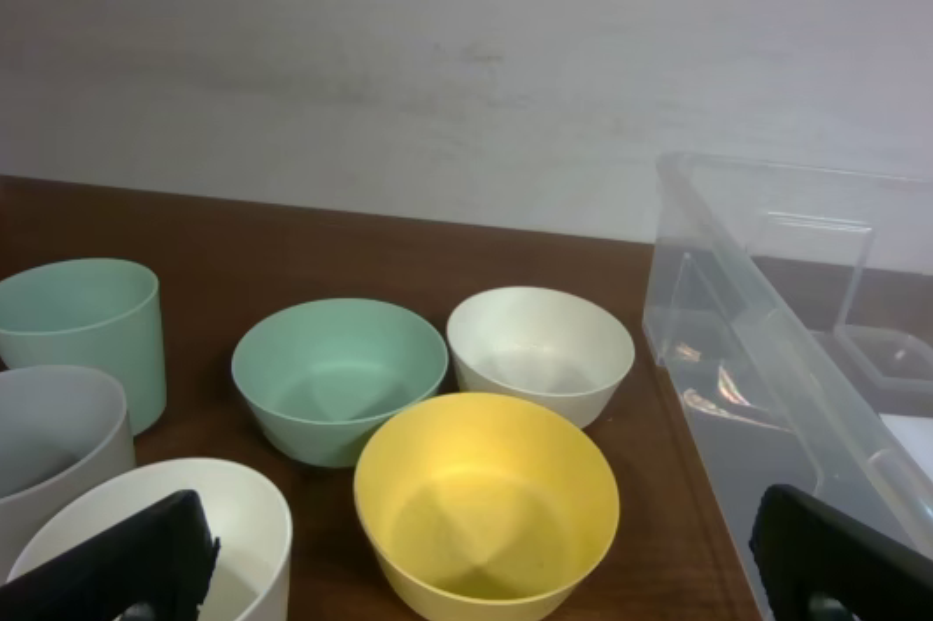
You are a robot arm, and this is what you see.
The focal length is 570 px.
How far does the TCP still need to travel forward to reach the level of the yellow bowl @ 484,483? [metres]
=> 0.165 metres
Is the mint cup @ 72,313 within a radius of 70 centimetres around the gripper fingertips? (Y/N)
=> Y
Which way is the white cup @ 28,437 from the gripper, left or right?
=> left
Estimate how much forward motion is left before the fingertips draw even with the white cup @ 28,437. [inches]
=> 4.8 inches
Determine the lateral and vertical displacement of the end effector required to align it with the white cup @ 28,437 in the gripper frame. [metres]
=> left 0.197 metres / down 0.080 metres
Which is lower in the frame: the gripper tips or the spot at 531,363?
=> the gripper tips
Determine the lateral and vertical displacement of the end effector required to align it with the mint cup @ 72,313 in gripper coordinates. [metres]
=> left 0.232 metres / down 0.064 metres
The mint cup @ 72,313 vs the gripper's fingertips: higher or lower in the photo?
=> higher
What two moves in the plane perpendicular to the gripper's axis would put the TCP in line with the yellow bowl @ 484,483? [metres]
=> left 0.002 metres / down 0.142 metres
